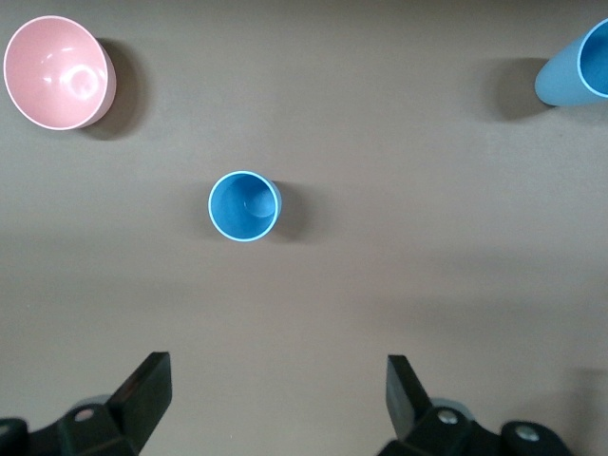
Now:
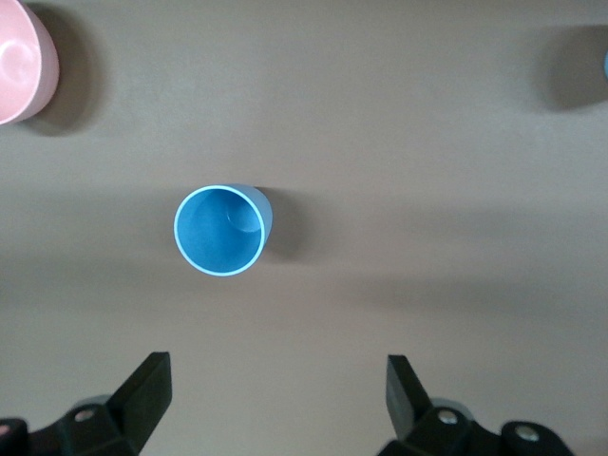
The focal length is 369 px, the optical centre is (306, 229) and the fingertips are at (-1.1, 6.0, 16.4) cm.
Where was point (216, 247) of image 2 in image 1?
[236, 223]
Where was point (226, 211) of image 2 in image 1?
[244, 200]
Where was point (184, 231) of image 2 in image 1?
[215, 207]
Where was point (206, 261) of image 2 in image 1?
[229, 230]
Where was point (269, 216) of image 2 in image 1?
[280, 200]
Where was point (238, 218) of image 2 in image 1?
[253, 205]
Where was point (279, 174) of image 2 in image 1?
[287, 170]
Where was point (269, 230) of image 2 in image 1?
[279, 213]
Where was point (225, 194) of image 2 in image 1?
[247, 180]
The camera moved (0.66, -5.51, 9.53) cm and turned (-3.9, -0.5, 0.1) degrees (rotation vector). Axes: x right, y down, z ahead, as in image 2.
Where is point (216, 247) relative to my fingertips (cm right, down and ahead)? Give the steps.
In image 1: (236, 223)
Lens distortion: small
Without the rotation = (236, 223) rotated by (3.9, 0.5, -0.1) degrees = (239, 198)
Shift in y = 198 - 247 = -49 px
Pixels from centre = 198 - 229 = -31 px
Depth = (focal length * move down - pixels from centre * move ahead) / shift = (369 * (-5.51) - (-31) * 9.53) / (-49) = (-2033.19 - (-295.43)) / (-49) = -1737.76 / (-49) = 35.5 cm
Right of the camera = (x - centre x) * depth / focal length = (216 - 306) * 35.5 / 369 = -8.7 cm
Down from the camera = (y - centre y) * depth / focal length = (247 - 229) * 35.5 / 369 = 1.7 cm
Offset = (right, down, depth) - fingertips = (-8.7, 1.7, 35.5) - (-1.1, 6.0, 16.4) = (-7.6, -4.3, 19.1) cm
Between the fingers? no
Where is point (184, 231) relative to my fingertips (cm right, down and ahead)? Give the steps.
In image 1: (215, 207)
Lens distortion: small
Without the rotation = (215, 207) rotated by (3.9, 0.5, -0.1) degrees = (218, 182)
Shift in y = 182 - 231 = -49 px
Pixels from centre = 182 - 229 = -47 px
Depth = (focal length * move down - pixels from centre * move ahead) / shift = (369 * (-5.51) - (-47) * 9.53) / (-49) = (-2033.19 - (-447.91)) / (-49) = -1585.28 / (-49) = 32.4 cm
Right of the camera = (x - centre x) * depth / focal length = (184 - 306) * 32.4 / 369 = -10.7 cm
Down from the camera = (y - centre y) * depth / focal length = (231 - 229) * 32.4 / 369 = 0.2 cm
Offset = (right, down, depth) - fingertips = (-10.7, 0.2, 32.4) - (-1.1, 6.0, 16.4) = (-9.6, -5.8, 16.0) cm
Between the fingers? no
